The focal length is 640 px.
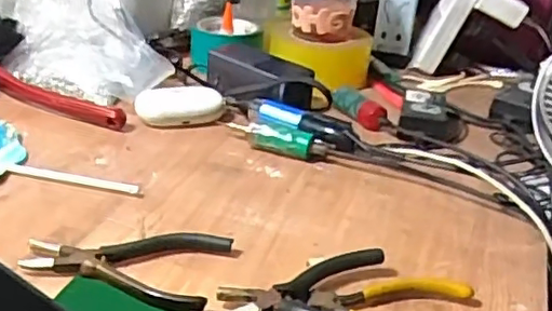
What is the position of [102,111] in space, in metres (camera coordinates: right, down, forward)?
(-0.175, -0.044, 0.638)

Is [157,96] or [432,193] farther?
[157,96]

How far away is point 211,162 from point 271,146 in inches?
2.37

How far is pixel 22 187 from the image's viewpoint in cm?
53.3

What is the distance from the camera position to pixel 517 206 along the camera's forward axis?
566 mm

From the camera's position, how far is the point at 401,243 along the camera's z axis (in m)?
0.519

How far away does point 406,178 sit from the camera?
0.596 metres

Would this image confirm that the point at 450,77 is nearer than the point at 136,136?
No

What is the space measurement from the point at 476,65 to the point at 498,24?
56mm

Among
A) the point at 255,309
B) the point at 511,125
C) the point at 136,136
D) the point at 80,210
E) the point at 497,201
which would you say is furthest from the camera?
the point at 511,125

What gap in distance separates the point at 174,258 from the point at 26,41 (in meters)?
0.423

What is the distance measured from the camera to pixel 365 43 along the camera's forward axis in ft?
2.716

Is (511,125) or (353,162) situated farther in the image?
(511,125)

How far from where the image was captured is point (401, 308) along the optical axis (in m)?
0.446

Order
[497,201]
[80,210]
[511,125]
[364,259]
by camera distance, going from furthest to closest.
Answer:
[511,125]
[497,201]
[80,210]
[364,259]

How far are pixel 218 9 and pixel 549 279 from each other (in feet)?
1.884

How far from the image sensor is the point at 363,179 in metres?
0.602

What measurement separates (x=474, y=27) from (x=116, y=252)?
0.586m

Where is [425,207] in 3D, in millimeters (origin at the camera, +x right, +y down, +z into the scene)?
(128, 46, 572)

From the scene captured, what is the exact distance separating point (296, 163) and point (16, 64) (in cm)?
37.3

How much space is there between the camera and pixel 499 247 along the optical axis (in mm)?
524

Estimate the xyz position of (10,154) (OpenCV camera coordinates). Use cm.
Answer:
(-24.6, -0.1, 57.6)

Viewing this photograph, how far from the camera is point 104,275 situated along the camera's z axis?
432mm
